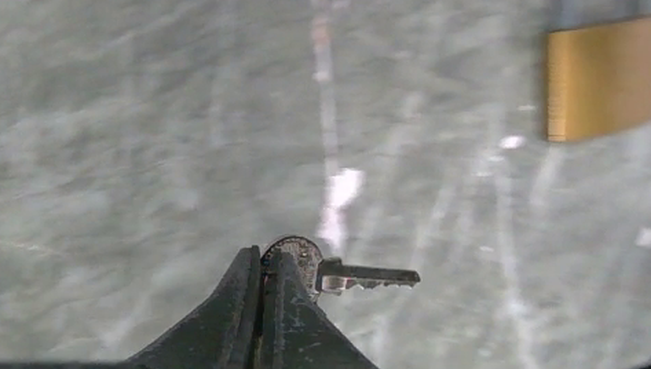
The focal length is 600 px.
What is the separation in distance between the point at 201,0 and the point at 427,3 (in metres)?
0.09

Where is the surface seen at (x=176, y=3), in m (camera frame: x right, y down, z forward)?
(-0.047, -0.057, 0.184)

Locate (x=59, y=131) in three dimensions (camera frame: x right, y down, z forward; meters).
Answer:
(-0.081, -0.016, 0.176)

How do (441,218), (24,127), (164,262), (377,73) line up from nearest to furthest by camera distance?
(24,127) → (164,262) → (377,73) → (441,218)

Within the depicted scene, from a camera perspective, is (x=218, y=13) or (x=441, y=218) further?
(x=441, y=218)

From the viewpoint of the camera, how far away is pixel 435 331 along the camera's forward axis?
255 mm

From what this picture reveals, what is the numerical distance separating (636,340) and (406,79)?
0.20 meters

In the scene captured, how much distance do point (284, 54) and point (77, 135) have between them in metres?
0.07

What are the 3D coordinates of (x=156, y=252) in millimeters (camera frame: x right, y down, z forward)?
(-57, 23, 196)

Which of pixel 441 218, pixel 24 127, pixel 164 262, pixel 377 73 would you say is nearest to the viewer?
pixel 24 127

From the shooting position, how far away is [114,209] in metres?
0.19

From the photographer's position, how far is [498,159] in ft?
0.83

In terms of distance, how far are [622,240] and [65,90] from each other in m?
0.26

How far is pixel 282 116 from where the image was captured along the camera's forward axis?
0.21 meters

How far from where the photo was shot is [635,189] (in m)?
0.29

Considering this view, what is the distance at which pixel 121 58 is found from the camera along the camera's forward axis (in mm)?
180

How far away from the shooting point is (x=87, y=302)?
188 mm

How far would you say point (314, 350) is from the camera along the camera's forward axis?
0.08 meters

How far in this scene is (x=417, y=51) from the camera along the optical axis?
0.740 feet

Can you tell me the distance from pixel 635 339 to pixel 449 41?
0.644ft

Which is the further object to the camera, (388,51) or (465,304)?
(465,304)

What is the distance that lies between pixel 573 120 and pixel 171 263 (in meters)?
0.17

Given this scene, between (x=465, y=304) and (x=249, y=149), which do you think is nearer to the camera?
(x=249, y=149)
